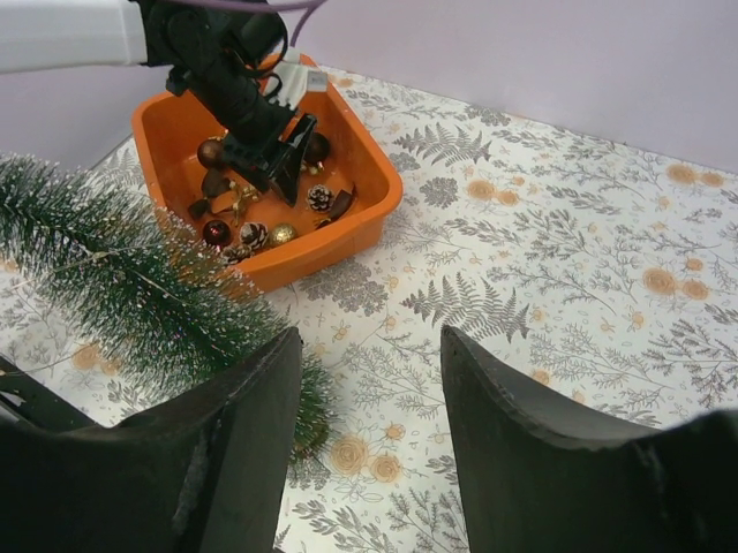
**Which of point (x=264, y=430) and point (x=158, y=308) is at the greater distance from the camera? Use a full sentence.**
Comparing point (x=264, y=430) with point (x=158, y=308), the object at greater depth is point (x=158, y=308).

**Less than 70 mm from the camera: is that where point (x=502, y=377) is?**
no

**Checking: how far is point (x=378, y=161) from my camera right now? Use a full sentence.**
The distance from the camera to point (x=378, y=161) comes out to 559 mm.

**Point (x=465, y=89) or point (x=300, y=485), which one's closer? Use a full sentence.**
Comparing how far point (x=300, y=485) and point (x=465, y=89) are from the camera, the nearer is point (x=300, y=485).

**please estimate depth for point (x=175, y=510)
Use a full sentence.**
From the viewpoint of this photo, point (x=175, y=510) is 60 mm away.

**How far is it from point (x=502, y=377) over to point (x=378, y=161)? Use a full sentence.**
The direct distance between point (x=502, y=377) and point (x=378, y=161) works out to 492 mm.

